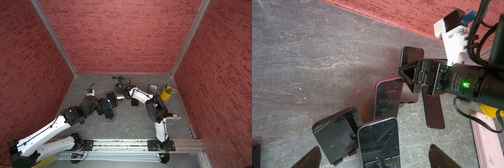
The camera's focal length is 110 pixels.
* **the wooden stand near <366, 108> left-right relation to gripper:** left
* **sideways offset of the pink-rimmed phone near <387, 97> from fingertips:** right by 3.1 cm
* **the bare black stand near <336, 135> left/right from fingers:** left by 6.5 cm
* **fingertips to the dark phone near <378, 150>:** 10.3 cm
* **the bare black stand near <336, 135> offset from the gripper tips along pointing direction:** 7.6 cm
